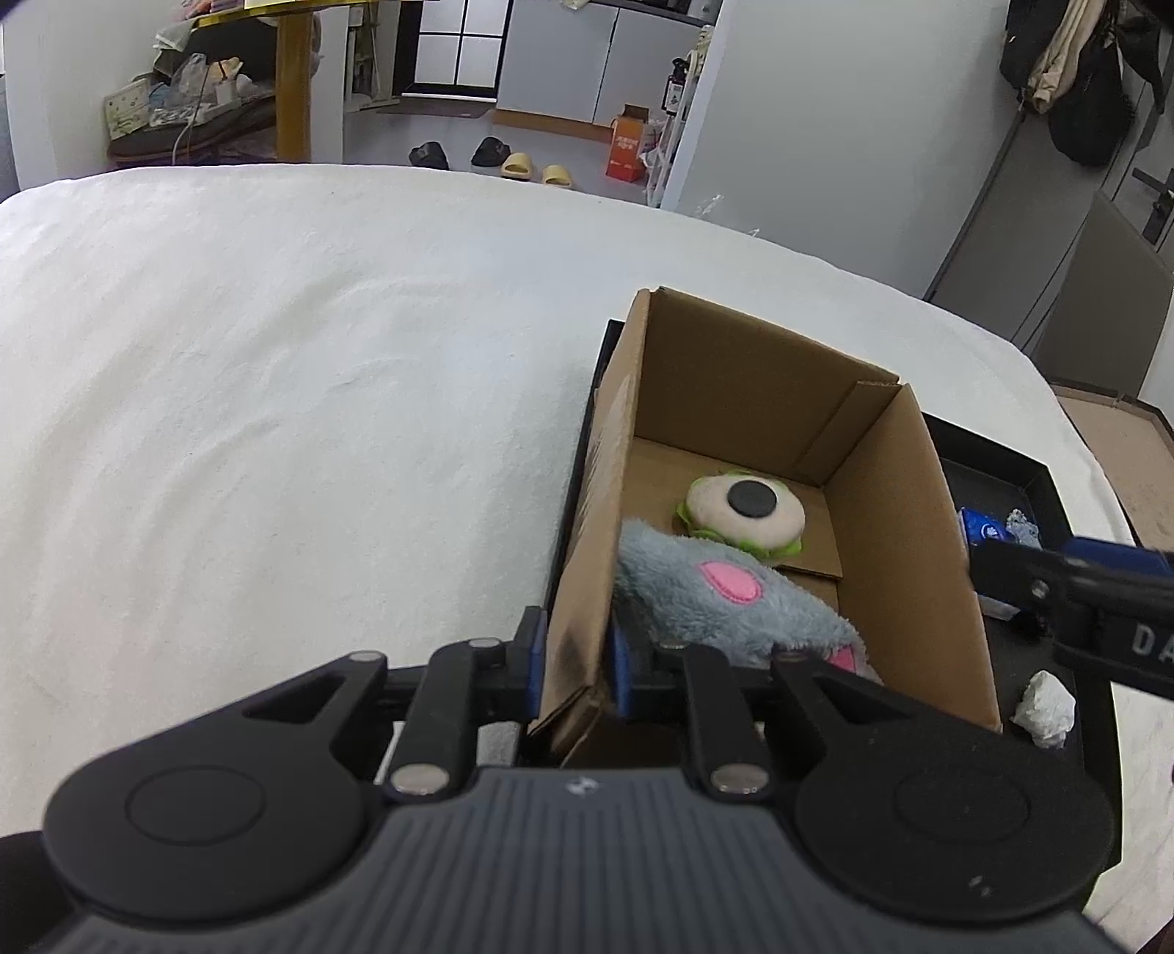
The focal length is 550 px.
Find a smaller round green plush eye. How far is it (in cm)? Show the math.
Position in the image: (741, 509)
Endpoints: (688, 490), (801, 533)
Apparent span = sqrt((801 - 688)^2 + (533 - 490)^2) = 121 px
Physical span: about 5.9 cm
Distance = focal length * physical span / apparent span = 550 * 5.9 / 121 = 26.8 cm
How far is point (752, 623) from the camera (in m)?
0.159
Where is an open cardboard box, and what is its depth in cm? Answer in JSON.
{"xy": [741, 368], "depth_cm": 26.4}
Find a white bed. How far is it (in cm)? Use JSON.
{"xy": [294, 381], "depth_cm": 31.0}
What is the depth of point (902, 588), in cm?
21.4
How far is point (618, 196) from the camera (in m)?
1.758
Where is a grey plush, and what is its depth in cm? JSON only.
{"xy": [734, 601], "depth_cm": 16.6}
